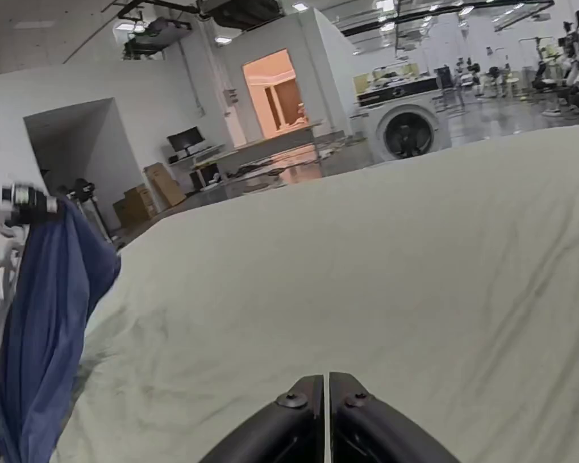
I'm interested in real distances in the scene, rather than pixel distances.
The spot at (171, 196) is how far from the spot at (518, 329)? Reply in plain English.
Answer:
The direct distance between the spot at (518, 329) and the spot at (171, 196) works out to 6.168 meters.
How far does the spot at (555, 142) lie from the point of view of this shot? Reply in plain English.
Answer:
The picture puts the spot at (555, 142) at a depth of 0.720 meters.
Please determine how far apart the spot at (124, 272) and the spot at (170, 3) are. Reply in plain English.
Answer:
From the spot at (124, 272) to the spot at (170, 3) it is 5.471 meters.
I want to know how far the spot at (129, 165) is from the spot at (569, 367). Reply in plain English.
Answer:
The real-world distance between the spot at (129, 165) and the spot at (569, 367) is approximately 6.372 meters.
